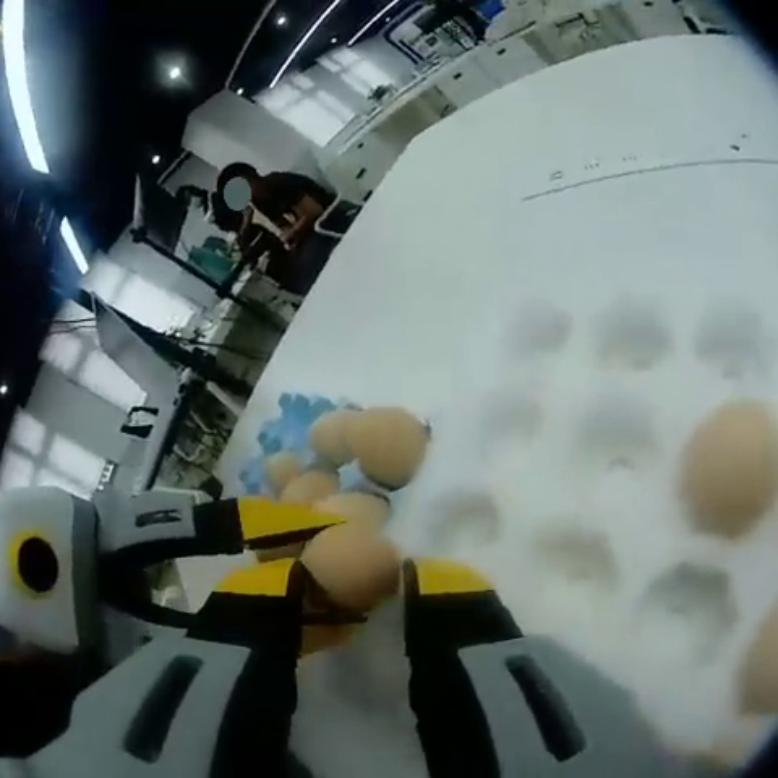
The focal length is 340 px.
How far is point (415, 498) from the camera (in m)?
0.166
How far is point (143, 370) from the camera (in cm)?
63.6
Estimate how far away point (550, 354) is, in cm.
14.5
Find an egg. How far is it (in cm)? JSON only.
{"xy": [388, 438], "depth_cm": 18.0}
